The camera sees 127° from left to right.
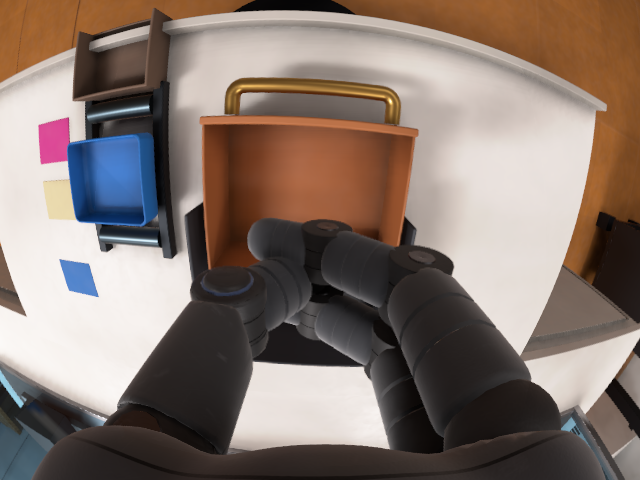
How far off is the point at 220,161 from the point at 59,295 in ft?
1.618

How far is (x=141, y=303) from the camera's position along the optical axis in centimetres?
41.9

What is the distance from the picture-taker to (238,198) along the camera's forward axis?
0.344 metres

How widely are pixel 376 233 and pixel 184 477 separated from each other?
35.3 cm

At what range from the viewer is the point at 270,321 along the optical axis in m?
0.101

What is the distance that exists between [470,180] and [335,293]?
1.029 ft

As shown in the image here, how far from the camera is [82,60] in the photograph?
237 mm

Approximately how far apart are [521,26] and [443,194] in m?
1.382

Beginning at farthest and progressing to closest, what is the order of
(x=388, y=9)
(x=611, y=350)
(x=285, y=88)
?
1. (x=388, y=9)
2. (x=611, y=350)
3. (x=285, y=88)

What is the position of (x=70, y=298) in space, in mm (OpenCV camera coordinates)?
(-505, 118, 421)

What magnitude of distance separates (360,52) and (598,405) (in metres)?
4.386

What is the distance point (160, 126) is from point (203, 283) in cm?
30.3

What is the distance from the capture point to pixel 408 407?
0.072m

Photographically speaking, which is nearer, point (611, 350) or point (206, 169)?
point (206, 169)

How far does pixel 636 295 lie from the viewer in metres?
0.883

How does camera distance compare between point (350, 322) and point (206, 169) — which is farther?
point (206, 169)

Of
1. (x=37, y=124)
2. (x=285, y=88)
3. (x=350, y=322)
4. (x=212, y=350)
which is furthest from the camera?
(x=37, y=124)

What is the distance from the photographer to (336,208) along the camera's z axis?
35.1 cm

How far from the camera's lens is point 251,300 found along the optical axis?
88mm

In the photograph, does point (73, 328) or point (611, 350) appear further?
point (611, 350)

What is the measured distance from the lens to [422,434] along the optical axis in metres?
0.062

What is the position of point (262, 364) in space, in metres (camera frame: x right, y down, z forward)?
(-0.101, 0.218, 0.467)

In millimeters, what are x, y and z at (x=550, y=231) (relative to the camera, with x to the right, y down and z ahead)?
(388, -14, 377)
